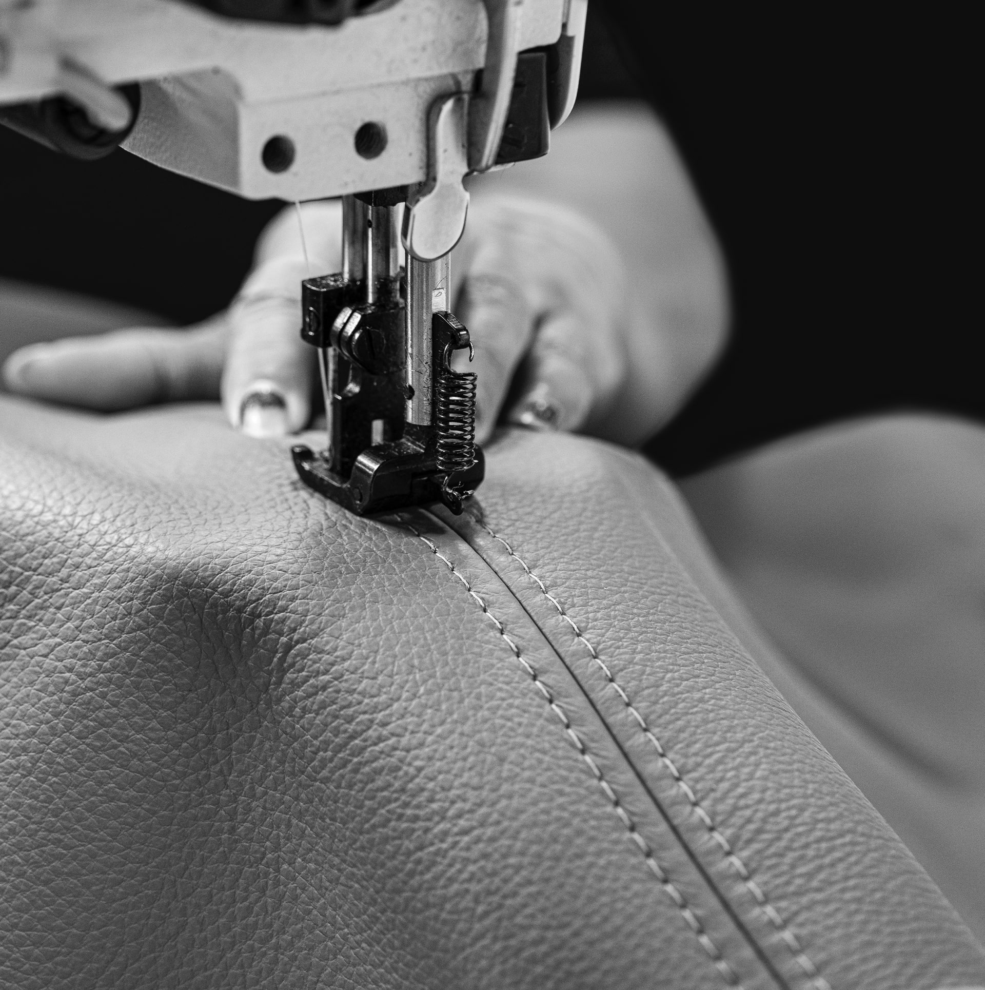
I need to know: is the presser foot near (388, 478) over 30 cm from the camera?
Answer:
yes
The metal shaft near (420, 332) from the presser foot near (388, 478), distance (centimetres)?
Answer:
3 cm
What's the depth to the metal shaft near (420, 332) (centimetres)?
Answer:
36 cm
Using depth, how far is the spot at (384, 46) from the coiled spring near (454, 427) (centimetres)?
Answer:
7 cm
